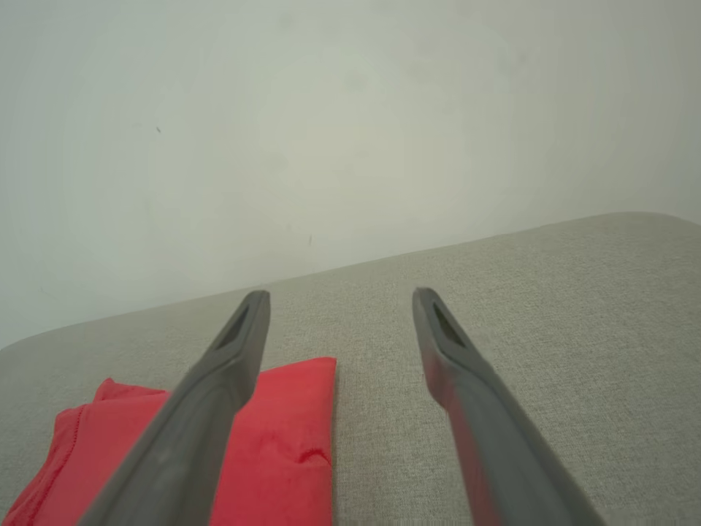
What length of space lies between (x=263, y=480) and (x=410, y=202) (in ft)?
1.563

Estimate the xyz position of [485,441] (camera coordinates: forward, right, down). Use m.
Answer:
(0.064, 0.024, 0.032)

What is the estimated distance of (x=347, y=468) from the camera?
8.49 inches

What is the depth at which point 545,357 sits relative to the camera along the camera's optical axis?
252 mm

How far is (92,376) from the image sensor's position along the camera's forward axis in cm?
37.4

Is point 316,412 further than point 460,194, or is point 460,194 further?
point 460,194

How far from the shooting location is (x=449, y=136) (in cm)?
55.3

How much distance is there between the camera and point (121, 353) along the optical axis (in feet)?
1.327

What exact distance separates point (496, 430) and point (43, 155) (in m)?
0.811

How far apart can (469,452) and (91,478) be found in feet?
0.878

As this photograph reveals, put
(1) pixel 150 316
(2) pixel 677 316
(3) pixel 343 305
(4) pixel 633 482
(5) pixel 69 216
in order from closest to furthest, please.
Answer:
(4) pixel 633 482 < (2) pixel 677 316 < (3) pixel 343 305 < (1) pixel 150 316 < (5) pixel 69 216

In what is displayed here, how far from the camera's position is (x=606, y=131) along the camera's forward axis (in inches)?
20.95

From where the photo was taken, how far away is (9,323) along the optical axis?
2.516 ft

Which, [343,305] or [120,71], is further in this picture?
[120,71]

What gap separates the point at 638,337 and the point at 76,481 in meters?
0.394

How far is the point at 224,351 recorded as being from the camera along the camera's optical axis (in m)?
0.083

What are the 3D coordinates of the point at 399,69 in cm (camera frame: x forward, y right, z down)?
(52.0, 7.1, -28.3)

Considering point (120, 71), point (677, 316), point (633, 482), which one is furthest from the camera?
point (120, 71)

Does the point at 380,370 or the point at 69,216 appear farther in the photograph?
the point at 69,216

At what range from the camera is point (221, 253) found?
0.660 meters

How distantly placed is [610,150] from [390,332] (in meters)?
0.492

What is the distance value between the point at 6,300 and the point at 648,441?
1.055m

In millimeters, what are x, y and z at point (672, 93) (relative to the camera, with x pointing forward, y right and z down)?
(504, 476, -250)
